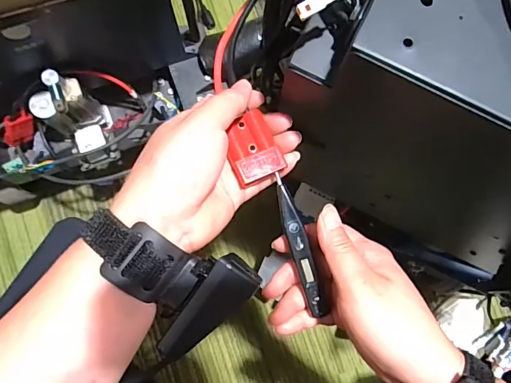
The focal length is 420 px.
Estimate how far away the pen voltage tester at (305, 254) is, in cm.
29.6
